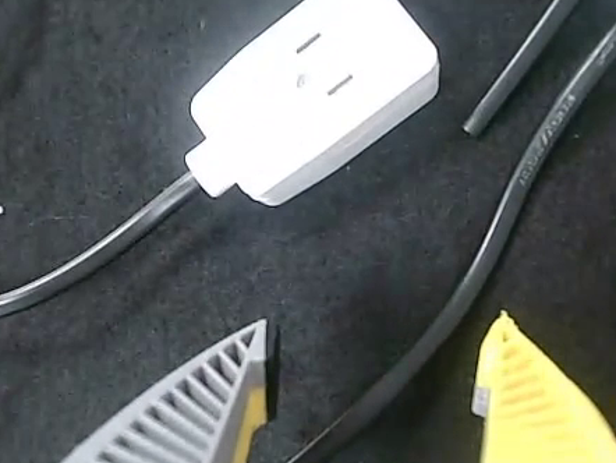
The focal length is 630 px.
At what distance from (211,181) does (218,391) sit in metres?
0.05

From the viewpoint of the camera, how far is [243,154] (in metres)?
0.13

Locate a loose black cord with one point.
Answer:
(487, 250)

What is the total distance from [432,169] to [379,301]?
0.03m

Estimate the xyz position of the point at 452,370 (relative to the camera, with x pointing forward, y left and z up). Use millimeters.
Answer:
(135, -31, -30)

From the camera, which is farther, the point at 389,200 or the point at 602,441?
the point at 389,200

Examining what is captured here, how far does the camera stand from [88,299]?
16.0 cm

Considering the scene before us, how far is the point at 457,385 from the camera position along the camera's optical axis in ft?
0.44

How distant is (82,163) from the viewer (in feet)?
0.55

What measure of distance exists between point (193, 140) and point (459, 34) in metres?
0.07

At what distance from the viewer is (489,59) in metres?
0.14

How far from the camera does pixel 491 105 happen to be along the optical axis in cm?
14.0

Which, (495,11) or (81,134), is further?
(81,134)

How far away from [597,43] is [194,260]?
103mm

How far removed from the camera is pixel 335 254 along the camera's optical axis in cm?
14.5

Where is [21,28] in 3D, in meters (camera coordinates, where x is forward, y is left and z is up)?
(0.178, 0.080, 0.056)

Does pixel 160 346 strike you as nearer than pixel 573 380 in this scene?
No

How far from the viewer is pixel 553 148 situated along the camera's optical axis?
137 mm
